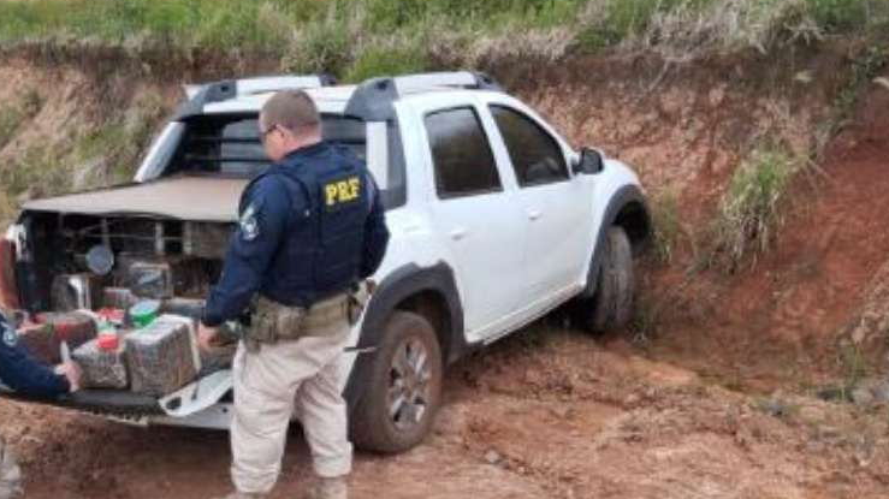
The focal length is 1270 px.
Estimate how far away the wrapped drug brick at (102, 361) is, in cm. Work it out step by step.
Edge pixels: (71, 357), (122, 357)
Actual size ≈ 21.6 cm
Size in the image = 122 - 71 = 51 px
Distance from the camera = focal length * actual size / size in the image = 1270 * 21.6 / 51 = 537.9 cm
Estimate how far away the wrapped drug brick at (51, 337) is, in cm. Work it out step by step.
Edge pixels: (18, 333), (97, 333)
Actual size ≈ 34.3 cm
Size in the image = 97 - 18 = 79 px
Distance from the camera = focal length * actual size / size in the image = 1270 * 34.3 / 79 = 551.4 cm
